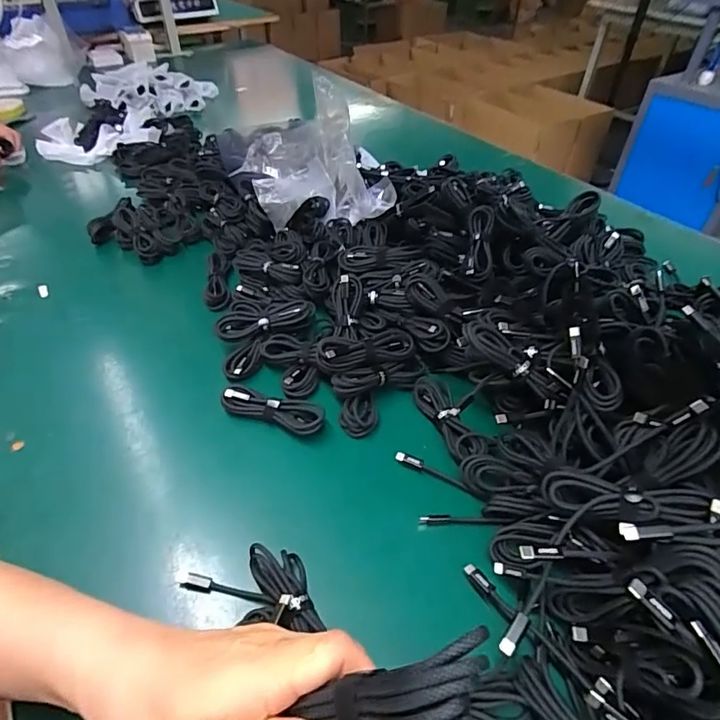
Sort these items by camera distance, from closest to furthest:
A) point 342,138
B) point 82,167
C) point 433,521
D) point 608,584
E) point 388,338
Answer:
1. point 608,584
2. point 433,521
3. point 388,338
4. point 342,138
5. point 82,167

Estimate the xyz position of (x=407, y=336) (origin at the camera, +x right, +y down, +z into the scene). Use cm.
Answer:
(5.3, -2.6, 52.1)

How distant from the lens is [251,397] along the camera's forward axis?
18.99 inches

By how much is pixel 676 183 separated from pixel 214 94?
1851 millimetres

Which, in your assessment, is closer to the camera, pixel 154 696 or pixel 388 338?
pixel 154 696

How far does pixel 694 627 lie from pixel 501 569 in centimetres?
13.6

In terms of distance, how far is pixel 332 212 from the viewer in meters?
0.680

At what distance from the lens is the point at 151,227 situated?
71.2 cm

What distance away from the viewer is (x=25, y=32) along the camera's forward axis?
1.275 metres

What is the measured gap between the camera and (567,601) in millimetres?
341

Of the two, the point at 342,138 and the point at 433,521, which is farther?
the point at 342,138

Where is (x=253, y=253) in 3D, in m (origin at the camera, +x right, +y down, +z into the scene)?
(-0.147, -0.146, 0.647)

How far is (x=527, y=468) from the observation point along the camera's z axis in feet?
1.354

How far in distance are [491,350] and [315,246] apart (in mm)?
335

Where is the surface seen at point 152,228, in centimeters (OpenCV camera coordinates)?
(-31.3, -19.9, 71.0)

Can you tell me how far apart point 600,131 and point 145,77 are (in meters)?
2.251

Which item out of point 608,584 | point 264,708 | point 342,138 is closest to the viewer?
point 264,708

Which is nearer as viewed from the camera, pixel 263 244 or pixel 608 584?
pixel 608 584

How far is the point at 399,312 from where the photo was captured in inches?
21.45

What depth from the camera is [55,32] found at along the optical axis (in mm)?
1481

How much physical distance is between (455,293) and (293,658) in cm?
43.1

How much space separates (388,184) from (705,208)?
1.791 meters

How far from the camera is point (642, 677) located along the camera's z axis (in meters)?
0.275
